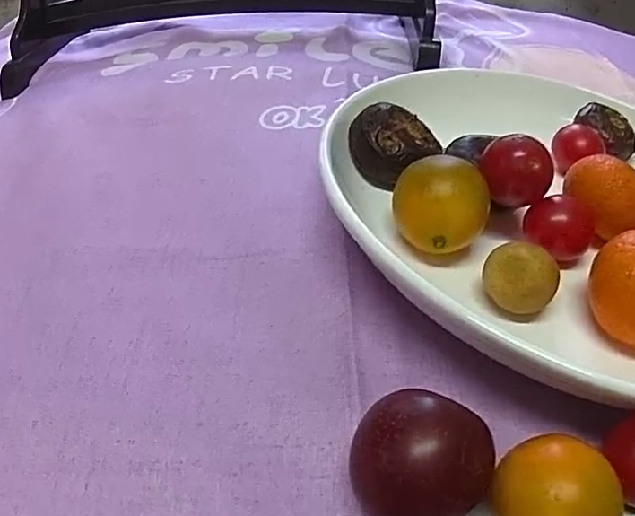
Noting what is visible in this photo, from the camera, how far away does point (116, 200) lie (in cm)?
26.1

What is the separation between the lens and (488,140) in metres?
0.249

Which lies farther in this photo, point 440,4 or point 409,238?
point 440,4

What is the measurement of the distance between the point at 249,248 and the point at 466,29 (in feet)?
1.212

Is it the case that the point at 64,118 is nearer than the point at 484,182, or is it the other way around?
the point at 484,182

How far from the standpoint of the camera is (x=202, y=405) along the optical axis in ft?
0.566

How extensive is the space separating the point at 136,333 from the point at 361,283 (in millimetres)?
88

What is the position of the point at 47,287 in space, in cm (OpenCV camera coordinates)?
(-11.6, 0.7, 21.6)

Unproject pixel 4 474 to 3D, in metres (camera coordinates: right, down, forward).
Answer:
(-0.107, 0.063, 0.152)

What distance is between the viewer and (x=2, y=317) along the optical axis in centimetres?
20.4

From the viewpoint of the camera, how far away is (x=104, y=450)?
15.9cm

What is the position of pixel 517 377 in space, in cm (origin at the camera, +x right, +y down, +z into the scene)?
(6.9, 4.0, 17.9)

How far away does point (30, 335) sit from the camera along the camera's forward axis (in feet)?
0.645

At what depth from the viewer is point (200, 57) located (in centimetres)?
39.8

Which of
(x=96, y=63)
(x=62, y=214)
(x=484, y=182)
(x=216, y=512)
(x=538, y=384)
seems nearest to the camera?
(x=216, y=512)

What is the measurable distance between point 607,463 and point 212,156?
9.41 inches

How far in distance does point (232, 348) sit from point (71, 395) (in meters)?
0.061

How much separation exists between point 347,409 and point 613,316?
0.099 metres

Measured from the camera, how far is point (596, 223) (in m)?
0.216

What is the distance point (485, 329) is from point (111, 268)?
15.6 cm

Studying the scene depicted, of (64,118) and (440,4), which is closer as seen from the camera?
(64,118)

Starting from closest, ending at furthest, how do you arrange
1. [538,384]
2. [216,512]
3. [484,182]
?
[216,512], [538,384], [484,182]

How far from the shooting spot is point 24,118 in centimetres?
34.3
